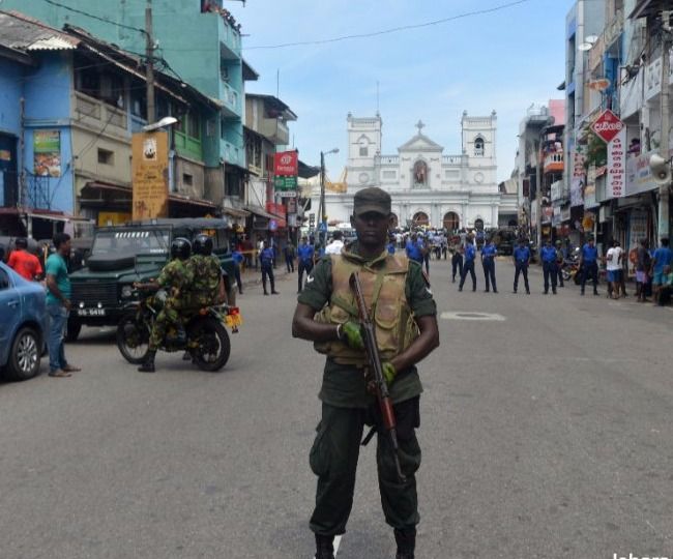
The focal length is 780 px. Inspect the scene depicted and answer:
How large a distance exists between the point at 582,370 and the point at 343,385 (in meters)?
6.98

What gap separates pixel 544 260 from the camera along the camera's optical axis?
2325 cm

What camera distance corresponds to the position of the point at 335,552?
412 cm

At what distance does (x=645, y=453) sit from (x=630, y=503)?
4.25 feet

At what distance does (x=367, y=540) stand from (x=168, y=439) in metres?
2.66

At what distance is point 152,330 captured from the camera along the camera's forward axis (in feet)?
32.3

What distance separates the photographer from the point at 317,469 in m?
3.74

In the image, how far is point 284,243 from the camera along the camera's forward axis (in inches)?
2233

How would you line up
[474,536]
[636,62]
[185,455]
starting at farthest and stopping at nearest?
[636,62], [185,455], [474,536]

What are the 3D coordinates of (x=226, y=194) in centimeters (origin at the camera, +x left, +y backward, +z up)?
(572, -4062, 443)

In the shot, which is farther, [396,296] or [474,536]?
[474,536]

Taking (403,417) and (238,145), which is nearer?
(403,417)

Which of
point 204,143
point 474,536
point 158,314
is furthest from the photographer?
point 204,143

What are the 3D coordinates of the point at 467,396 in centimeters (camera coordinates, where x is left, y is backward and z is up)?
(-138, -823, -123)

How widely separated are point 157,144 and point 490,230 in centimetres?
5634

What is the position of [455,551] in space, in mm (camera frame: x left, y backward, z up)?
(-627, -4141, -1437)

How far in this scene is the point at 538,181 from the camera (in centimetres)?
5328

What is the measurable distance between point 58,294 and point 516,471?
6087 millimetres

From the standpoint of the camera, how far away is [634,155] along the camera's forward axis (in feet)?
85.2

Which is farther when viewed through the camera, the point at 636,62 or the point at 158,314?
the point at 636,62

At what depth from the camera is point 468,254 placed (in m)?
23.7

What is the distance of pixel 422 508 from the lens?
479 centimetres

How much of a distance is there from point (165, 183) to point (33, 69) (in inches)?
262
